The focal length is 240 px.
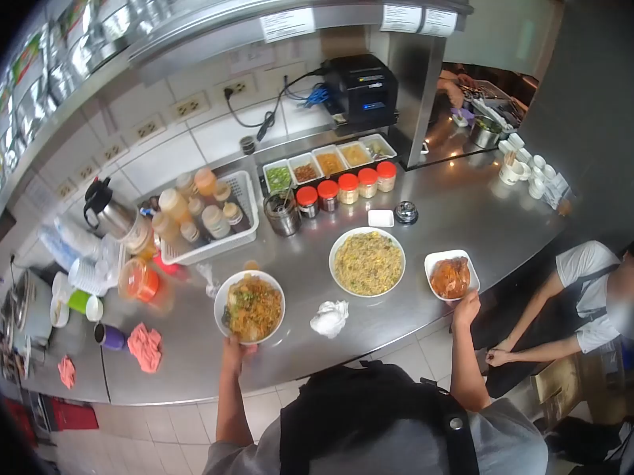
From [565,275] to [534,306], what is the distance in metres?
0.21

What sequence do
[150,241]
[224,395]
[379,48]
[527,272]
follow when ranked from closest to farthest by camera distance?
1. [224,395]
2. [379,48]
3. [150,241]
4. [527,272]

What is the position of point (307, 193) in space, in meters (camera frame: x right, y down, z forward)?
(-0.029, -0.135, 0.743)

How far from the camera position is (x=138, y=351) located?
0.58 m

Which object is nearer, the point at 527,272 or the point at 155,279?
the point at 155,279

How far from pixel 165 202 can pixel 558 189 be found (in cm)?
154.5

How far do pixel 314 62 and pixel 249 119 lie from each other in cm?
26.6

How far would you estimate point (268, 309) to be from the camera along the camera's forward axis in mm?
604

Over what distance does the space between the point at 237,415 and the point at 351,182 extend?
714 mm

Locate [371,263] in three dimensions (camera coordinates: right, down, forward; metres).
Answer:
(0.138, 0.068, 0.609)

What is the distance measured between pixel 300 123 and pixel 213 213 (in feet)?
1.39

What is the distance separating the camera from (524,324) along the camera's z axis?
0.72 metres

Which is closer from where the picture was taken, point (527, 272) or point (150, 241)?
point (150, 241)

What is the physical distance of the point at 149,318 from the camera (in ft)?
2.36

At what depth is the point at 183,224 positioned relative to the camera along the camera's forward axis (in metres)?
0.65

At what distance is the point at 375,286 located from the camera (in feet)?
1.96

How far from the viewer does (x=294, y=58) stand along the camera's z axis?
0.56 m

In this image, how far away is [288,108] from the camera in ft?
2.37

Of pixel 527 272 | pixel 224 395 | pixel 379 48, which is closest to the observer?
pixel 224 395

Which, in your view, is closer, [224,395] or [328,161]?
[224,395]

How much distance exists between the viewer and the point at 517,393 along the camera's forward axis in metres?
1.10

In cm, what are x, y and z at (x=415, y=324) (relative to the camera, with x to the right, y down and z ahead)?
(26.3, 24.1, 59.6)

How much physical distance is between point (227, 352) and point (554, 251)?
1.54 m
